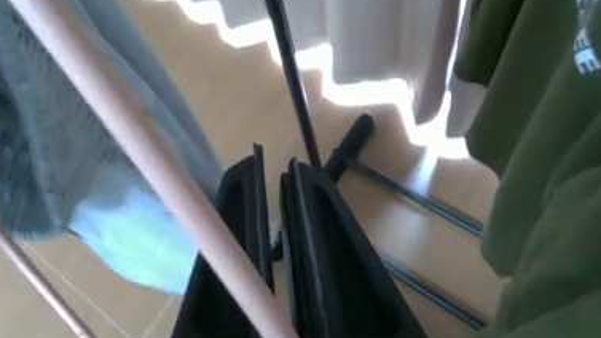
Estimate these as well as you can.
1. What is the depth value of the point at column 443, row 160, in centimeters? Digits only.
107.5
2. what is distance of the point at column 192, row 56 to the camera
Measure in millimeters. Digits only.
1287
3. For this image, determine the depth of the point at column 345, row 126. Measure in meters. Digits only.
1.134
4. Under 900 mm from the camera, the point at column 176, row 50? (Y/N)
N
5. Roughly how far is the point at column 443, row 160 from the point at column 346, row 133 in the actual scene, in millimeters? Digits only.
203
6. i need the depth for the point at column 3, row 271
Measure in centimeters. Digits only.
123.1
